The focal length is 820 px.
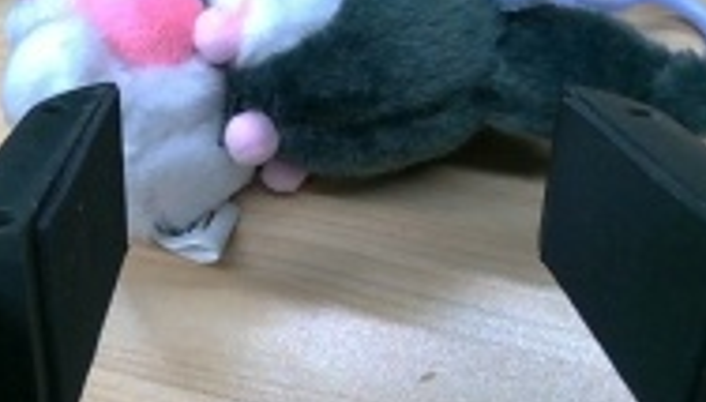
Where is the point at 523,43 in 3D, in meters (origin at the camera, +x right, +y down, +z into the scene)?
(0.030, -0.028, 0.148)

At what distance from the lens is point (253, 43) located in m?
0.15

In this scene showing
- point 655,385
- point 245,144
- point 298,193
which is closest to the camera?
point 655,385

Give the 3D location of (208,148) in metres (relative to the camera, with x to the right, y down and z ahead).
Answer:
(-0.029, -0.010, 0.159)

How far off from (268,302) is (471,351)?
0.04m

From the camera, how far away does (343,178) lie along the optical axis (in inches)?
7.06

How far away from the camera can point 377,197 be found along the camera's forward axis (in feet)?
0.57

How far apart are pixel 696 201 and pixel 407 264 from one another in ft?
0.29

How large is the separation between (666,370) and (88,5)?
116 millimetres

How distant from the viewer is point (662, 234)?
8.2 centimetres

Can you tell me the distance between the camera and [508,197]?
170mm

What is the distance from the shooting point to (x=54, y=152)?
3.22 inches

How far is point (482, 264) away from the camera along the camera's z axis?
0.16m

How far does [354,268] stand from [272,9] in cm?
5.4

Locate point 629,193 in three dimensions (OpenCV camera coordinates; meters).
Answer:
(0.028, -0.001, 0.087)

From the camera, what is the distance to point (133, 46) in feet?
0.48

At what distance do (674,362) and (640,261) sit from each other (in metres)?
0.01

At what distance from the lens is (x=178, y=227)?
164 millimetres

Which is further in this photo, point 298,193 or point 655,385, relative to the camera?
point 298,193

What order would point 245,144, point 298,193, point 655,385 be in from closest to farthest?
1. point 655,385
2. point 245,144
3. point 298,193

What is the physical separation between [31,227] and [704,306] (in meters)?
0.06

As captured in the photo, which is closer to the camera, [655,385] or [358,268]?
[655,385]
